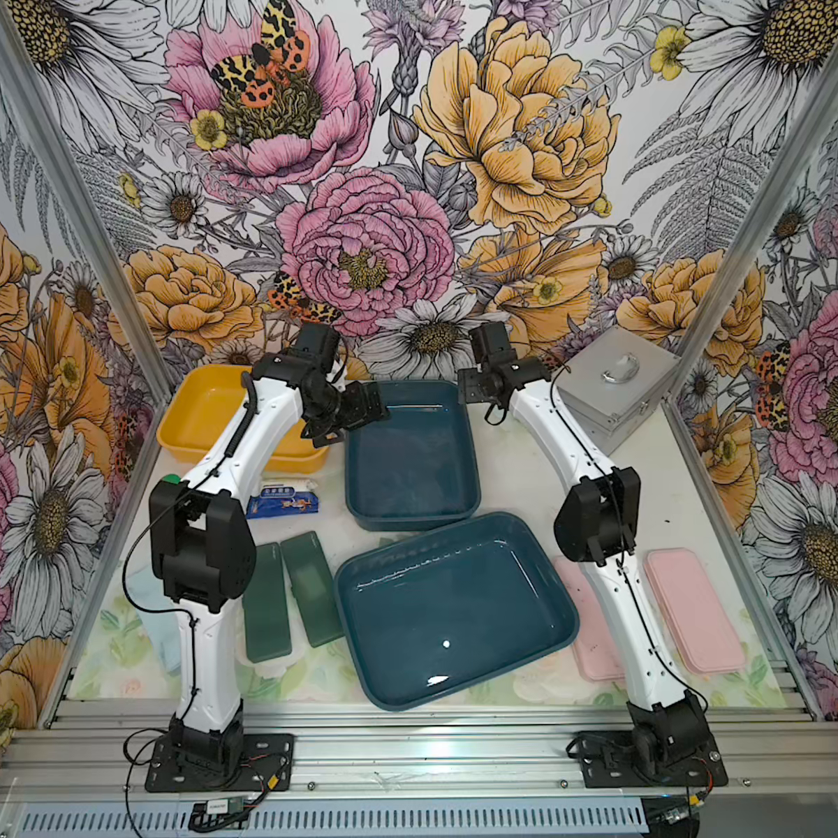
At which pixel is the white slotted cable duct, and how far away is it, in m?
(267, 820), 0.718 m
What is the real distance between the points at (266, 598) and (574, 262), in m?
0.846
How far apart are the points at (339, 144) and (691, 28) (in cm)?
53.9
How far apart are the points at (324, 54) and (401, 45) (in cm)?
11.4
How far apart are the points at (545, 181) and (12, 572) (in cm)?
105.3
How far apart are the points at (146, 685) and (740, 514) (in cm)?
111.0
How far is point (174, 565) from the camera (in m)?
0.557
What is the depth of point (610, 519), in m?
0.710
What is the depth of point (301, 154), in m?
0.882
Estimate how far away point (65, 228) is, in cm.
91.0
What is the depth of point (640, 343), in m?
1.113
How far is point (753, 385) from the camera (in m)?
0.999
